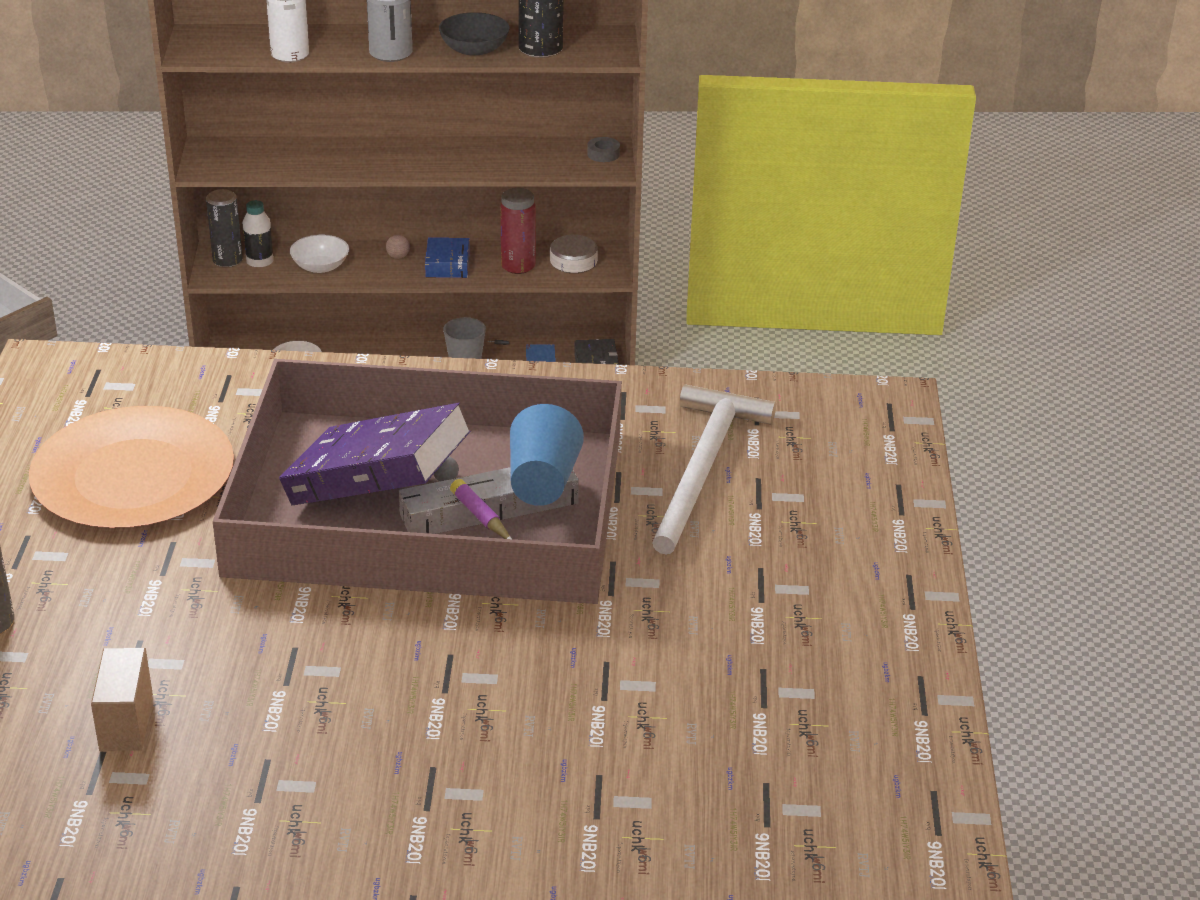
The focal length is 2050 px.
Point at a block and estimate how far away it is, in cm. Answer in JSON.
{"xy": [122, 699], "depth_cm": 192.1}
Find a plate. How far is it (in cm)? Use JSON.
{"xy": [131, 466], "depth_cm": 230.5}
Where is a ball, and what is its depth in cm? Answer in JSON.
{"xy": [447, 470], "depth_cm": 227.5}
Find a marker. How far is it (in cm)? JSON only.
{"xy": [478, 507], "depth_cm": 218.4}
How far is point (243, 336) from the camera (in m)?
3.864
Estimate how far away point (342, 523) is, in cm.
223.3
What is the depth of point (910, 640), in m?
2.103
